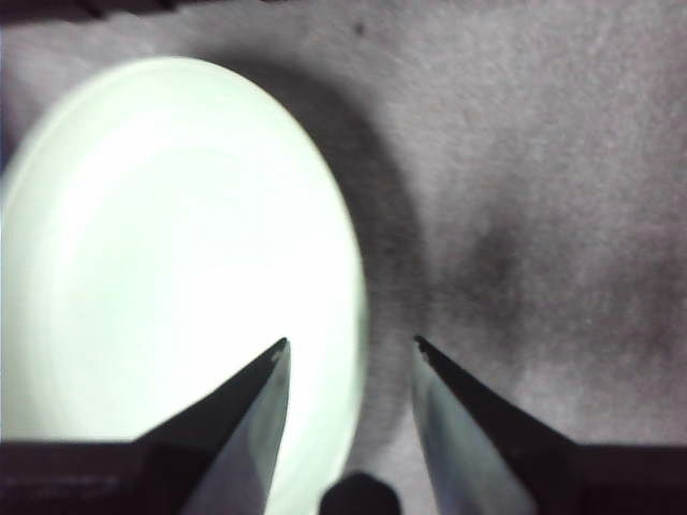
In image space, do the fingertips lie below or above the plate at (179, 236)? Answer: below
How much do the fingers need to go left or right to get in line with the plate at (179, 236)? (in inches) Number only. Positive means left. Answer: 2.8
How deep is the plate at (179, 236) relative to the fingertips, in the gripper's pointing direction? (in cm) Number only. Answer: 7.4
